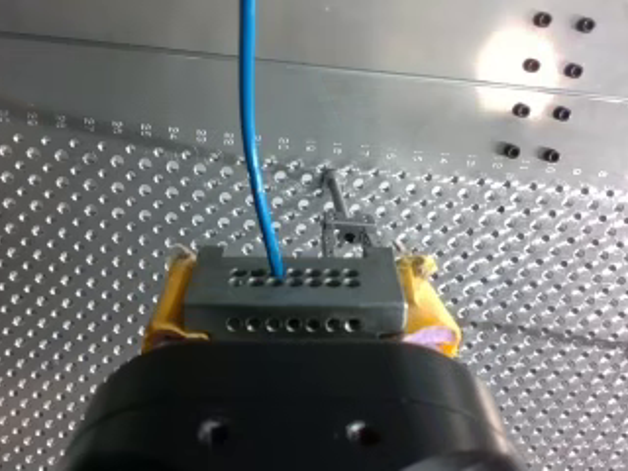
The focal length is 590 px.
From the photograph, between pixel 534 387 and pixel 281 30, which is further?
pixel 534 387

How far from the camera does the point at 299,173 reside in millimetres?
464

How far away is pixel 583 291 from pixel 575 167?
4.33 inches

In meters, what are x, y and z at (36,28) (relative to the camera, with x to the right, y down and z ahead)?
(-0.197, -0.146, 0.419)

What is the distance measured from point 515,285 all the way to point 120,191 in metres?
0.333

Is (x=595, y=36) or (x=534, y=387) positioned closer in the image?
(x=595, y=36)

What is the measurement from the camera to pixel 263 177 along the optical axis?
1.522 ft

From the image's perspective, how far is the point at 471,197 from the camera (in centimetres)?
47.5

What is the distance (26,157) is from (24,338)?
16.1cm

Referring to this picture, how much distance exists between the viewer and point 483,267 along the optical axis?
496mm

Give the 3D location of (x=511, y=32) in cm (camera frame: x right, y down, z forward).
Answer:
(14.0, -14.5, 43.2)

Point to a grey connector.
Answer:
[291, 305]

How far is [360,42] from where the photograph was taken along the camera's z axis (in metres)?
0.432

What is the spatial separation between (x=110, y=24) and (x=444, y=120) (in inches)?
9.92

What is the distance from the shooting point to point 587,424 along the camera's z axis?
555 mm

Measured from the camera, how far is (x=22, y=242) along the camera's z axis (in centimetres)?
47.3

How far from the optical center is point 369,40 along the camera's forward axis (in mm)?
432

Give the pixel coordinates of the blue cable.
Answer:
(252, 126)
